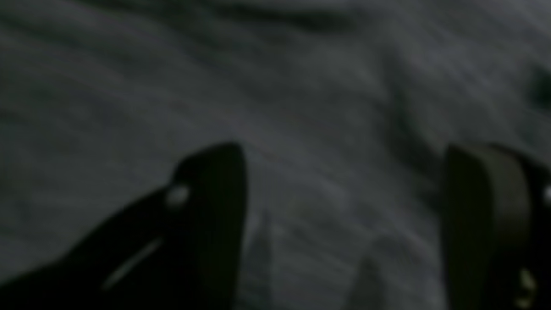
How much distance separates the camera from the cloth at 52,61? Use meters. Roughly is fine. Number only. 0.15
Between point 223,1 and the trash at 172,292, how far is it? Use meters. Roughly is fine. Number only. not in frame
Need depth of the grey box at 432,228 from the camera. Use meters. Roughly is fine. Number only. no grey box in this image
